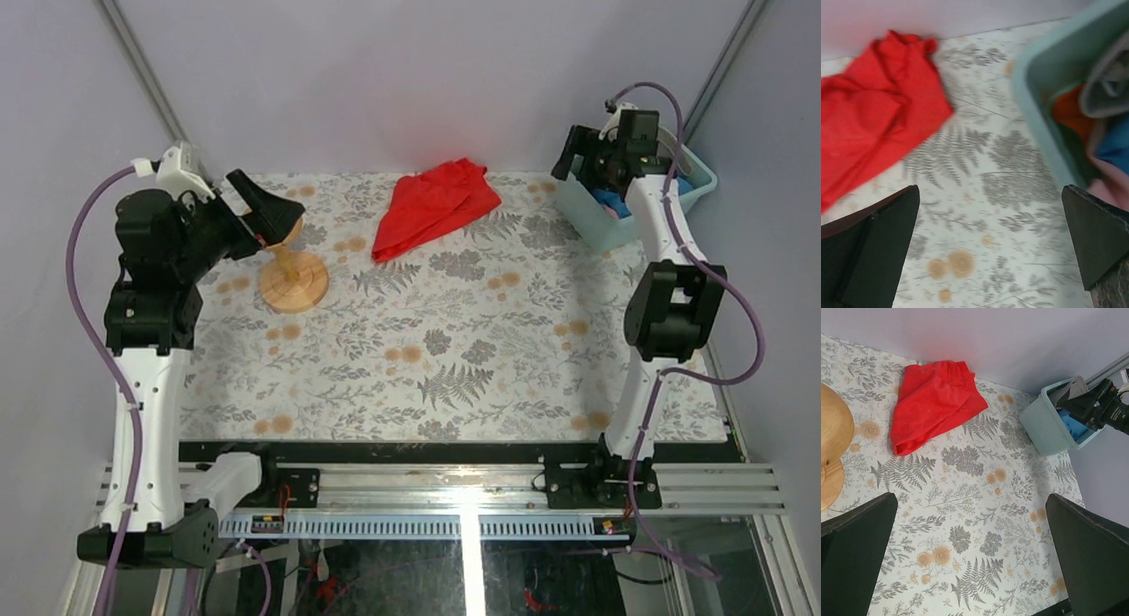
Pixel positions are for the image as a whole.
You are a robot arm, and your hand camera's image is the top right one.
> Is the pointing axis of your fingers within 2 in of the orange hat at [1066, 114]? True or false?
False.
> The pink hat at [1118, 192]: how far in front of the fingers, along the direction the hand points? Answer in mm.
Roughly 30 mm.
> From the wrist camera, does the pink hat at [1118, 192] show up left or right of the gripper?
Right.
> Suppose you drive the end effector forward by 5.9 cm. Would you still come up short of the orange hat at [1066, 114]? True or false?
True.
